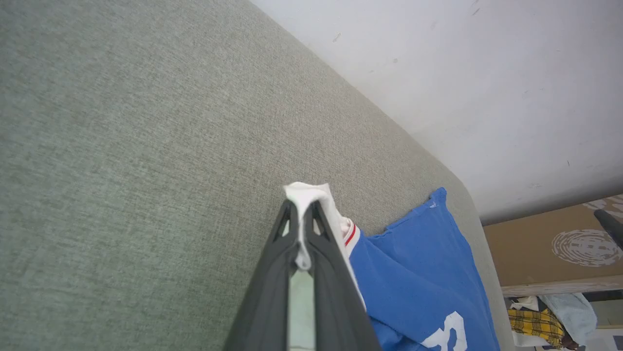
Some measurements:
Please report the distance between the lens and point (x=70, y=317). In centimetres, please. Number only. 10.3
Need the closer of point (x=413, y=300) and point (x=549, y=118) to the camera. point (x=413, y=300)
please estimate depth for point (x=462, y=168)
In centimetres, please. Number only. 78.5
